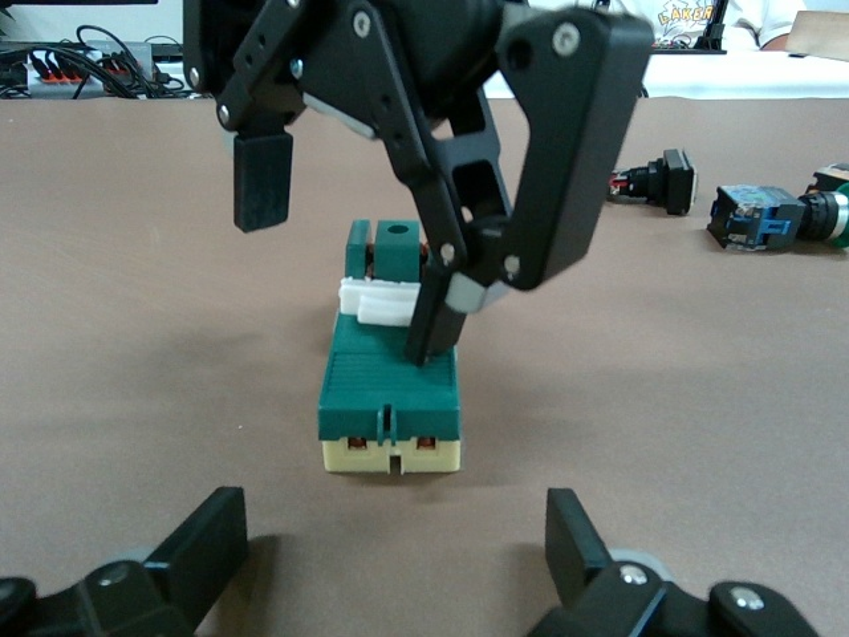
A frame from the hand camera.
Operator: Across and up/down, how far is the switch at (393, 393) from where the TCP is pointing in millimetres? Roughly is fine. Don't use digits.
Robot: Left by zero millimetres / up by forty-two millimetres.
